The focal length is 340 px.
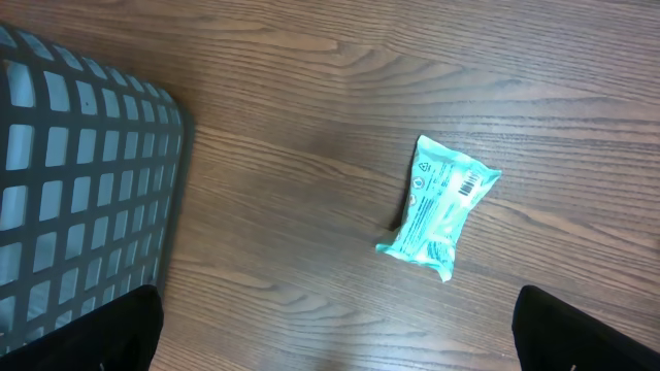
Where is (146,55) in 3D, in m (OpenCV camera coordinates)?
(-0.222, -0.158, 0.399)

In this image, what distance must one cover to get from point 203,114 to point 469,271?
348 millimetres

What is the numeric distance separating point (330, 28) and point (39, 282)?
13.03 inches

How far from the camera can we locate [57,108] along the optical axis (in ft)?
0.666

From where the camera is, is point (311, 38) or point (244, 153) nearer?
point (311, 38)

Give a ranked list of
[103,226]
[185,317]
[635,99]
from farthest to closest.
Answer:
[185,317], [635,99], [103,226]

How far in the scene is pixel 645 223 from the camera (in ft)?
1.049

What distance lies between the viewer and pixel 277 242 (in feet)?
1.296

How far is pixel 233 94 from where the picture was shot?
0.384 metres

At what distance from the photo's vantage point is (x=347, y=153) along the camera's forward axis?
14.44 inches

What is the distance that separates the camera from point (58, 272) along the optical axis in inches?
9.23

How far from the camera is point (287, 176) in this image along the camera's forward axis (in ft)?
1.257

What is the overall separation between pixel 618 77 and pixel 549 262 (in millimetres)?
188

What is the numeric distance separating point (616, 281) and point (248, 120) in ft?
1.378

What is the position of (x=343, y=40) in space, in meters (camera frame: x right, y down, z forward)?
(0.013, -0.155, 0.354)

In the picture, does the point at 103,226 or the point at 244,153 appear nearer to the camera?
the point at 103,226

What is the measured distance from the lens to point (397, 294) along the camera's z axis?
14.74 inches
